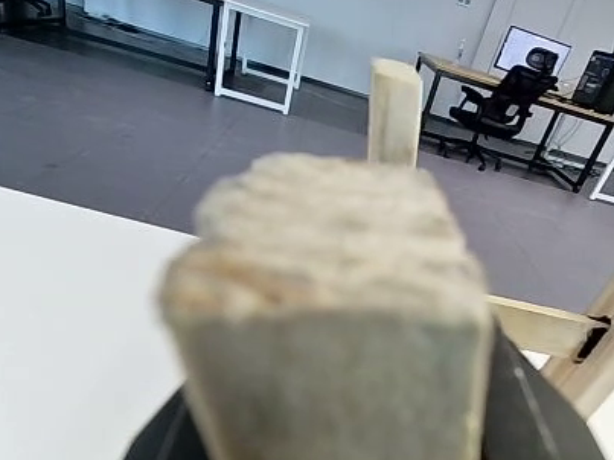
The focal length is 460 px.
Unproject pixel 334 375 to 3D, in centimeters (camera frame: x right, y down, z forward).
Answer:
(0.3, 1.6, 5.0)

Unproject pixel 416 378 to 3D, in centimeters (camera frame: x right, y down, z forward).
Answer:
(1.2, 1.7, 5.0)

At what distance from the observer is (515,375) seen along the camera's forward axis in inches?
2.51

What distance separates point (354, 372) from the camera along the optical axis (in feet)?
0.164

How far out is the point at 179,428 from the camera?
0.060 meters

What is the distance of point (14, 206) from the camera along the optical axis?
0.465m

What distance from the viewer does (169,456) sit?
0.187ft

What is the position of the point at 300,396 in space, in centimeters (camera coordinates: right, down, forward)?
(-0.1, 1.9, 5.1)

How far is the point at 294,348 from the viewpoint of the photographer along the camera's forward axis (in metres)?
0.049

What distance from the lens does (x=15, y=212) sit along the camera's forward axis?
45.7cm

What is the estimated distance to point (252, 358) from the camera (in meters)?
0.049

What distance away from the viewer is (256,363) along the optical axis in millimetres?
50
